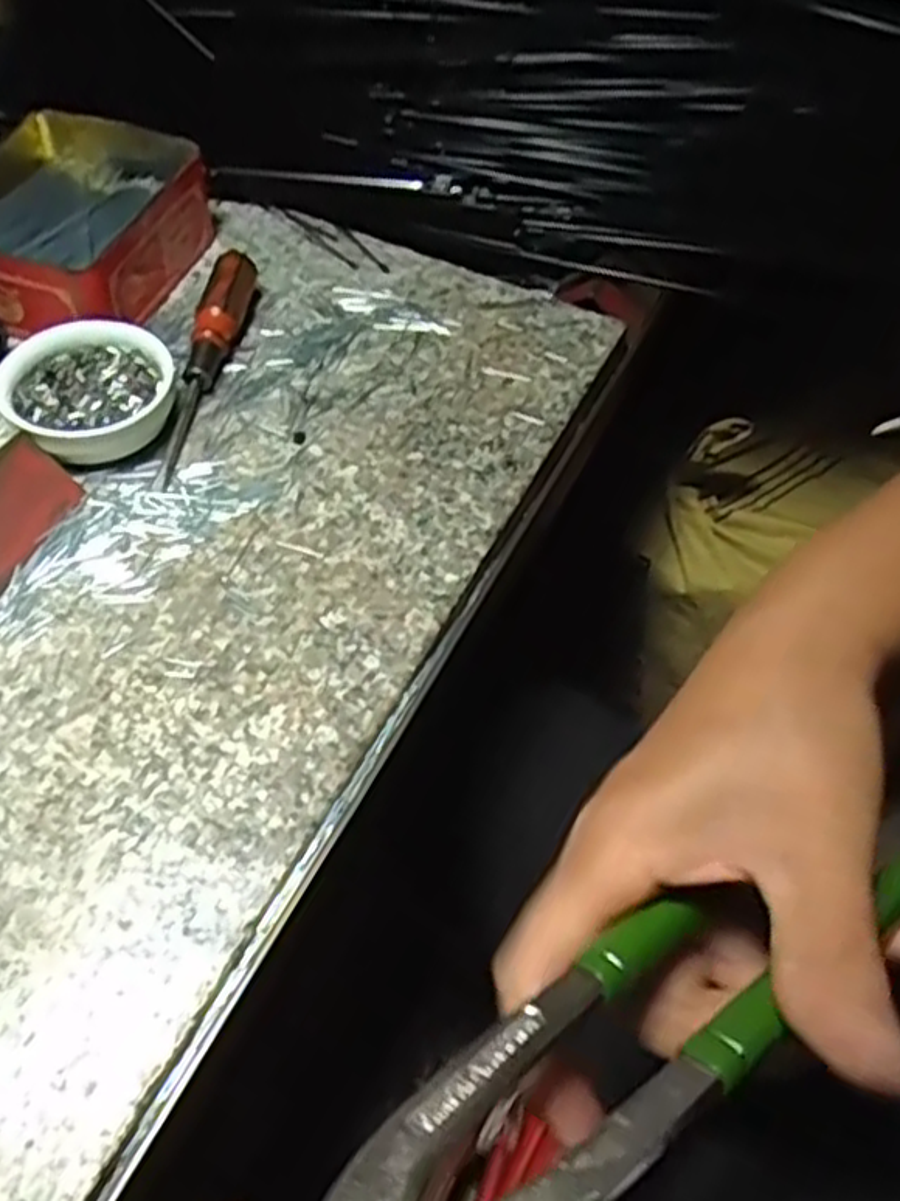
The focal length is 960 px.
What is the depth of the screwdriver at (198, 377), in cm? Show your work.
Edge pixels: (252, 260), (157, 485)
Physical size across the view ≈ 11.0 cm
Size in pixels = √((252 − 157)² + (485 − 260)²) = 244 px
Distance = focal length × physical size / size in pixels = 960 × 11.0 / 244 = 43.3 cm
